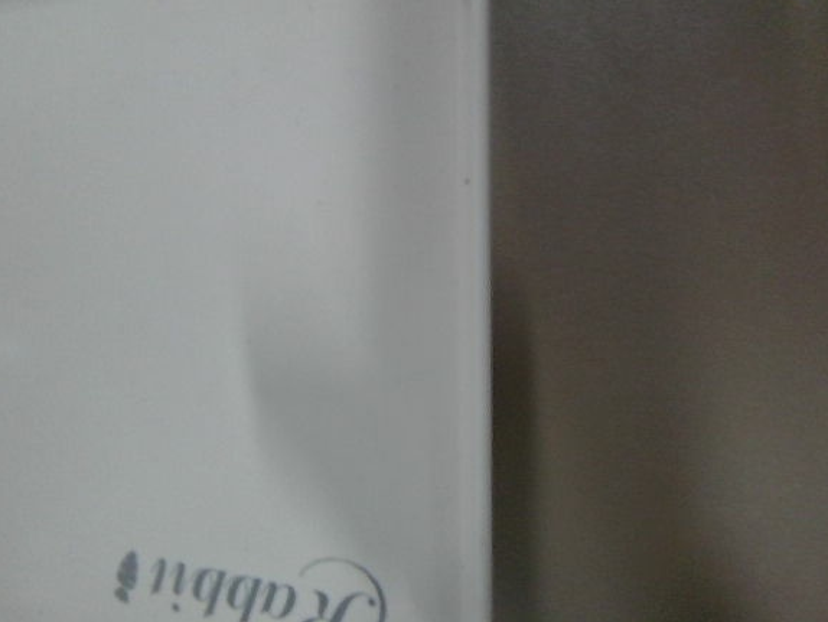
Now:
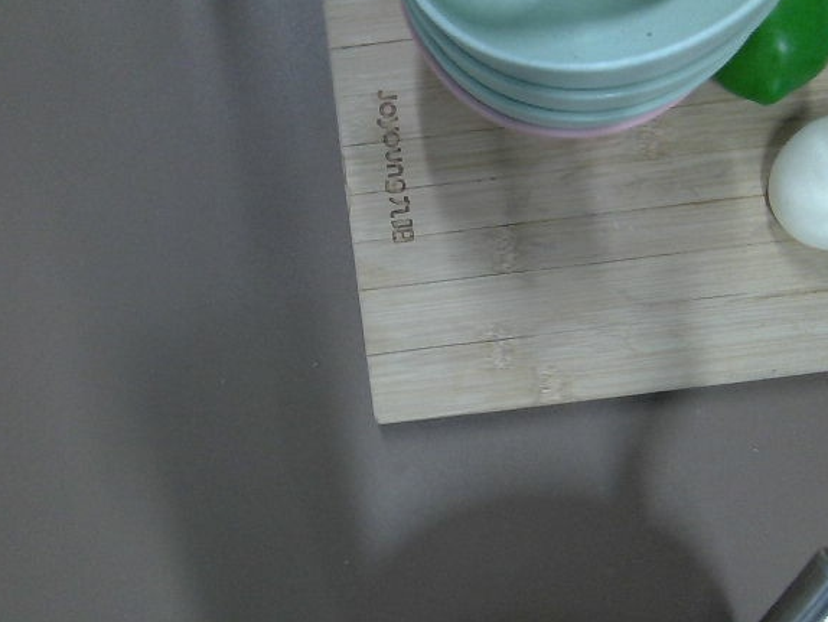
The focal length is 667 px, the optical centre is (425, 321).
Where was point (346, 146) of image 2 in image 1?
out of view
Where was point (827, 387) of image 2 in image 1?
out of view
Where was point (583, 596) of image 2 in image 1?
out of view
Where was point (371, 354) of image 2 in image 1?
out of view
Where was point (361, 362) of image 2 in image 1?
out of view
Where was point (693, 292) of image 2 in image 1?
out of view
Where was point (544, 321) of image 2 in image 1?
out of view
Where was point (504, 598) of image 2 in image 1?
out of view
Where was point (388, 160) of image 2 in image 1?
out of view
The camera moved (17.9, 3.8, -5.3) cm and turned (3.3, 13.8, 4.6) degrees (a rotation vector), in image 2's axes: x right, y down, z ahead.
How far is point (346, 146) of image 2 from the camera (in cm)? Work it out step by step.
Match in image 1: out of view, so can't triangulate
Estimated depth: about 31.1 cm
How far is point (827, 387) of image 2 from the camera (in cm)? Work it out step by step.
Match in image 1: out of view, so can't triangulate
Estimated depth: about 32.8 cm
